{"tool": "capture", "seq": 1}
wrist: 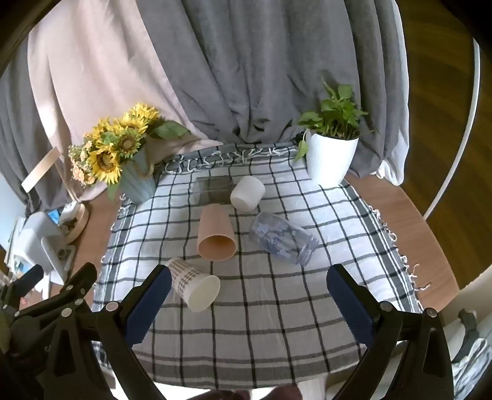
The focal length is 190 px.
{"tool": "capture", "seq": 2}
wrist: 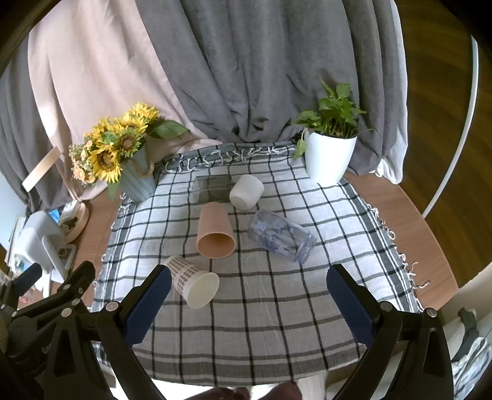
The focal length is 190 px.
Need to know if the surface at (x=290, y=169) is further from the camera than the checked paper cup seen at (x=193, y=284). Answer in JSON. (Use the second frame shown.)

{"result": true}

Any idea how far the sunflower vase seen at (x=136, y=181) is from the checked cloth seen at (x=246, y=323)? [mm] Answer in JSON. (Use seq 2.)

{"result_mm": 447}

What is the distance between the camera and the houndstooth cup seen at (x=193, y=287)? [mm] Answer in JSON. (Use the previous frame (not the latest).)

{"result_mm": 263}

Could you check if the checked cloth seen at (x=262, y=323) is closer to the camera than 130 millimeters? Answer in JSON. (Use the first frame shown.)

{"result": false}

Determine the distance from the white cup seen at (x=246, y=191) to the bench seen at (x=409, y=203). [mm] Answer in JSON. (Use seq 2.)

{"result_mm": 491}

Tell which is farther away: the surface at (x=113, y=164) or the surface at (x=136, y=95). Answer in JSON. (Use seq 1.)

{"result": "surface at (x=136, y=95)"}

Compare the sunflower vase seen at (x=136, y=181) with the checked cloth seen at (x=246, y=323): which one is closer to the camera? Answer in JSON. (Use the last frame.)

{"result": "checked cloth"}

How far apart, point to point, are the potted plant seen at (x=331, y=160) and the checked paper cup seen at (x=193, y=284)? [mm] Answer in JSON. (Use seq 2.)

{"result_mm": 405}

